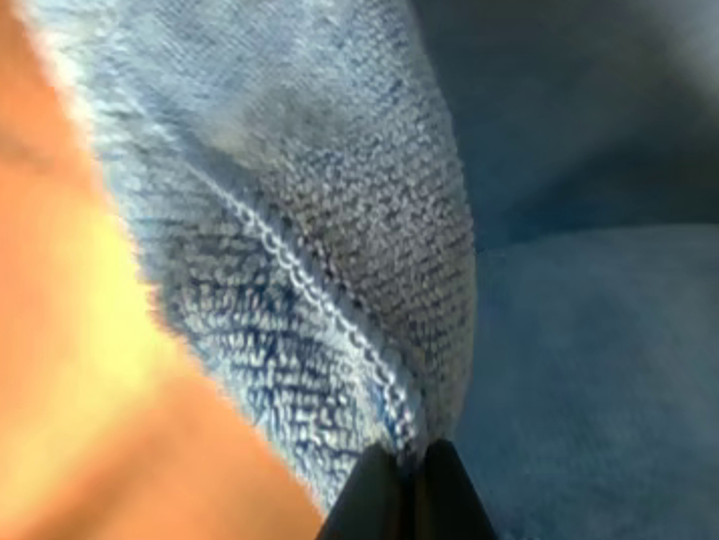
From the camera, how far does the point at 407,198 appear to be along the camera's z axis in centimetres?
11.4

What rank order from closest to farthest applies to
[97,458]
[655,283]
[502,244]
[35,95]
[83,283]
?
[655,283] → [502,244] → [35,95] → [83,283] → [97,458]

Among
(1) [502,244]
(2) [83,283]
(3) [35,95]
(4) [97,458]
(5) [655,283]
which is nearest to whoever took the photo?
(5) [655,283]

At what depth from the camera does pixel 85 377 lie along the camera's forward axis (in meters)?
0.245

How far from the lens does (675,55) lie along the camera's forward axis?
0.156 meters

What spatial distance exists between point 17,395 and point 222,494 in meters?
0.088

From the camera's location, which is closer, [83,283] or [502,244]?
[502,244]

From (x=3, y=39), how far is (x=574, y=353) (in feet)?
0.635

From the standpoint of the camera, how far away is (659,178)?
0.168 meters

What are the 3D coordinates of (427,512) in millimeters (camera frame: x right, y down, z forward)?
(8, 26, 71)

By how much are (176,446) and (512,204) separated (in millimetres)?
152

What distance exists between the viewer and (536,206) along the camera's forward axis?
17.6 centimetres

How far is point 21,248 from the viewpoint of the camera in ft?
0.766

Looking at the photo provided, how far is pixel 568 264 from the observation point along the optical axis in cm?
17.0

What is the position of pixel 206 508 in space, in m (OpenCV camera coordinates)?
(-0.057, 0.089, 0.251)

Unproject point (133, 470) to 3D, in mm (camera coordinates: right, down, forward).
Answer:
(-85, 76, 254)

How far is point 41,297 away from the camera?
238 mm

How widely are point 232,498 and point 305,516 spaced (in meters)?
0.028

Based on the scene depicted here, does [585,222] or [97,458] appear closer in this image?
[585,222]

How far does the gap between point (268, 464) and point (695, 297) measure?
0.153m

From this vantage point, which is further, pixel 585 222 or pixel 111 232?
pixel 111 232

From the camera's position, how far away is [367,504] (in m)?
0.073

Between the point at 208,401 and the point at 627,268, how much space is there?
0.481 ft
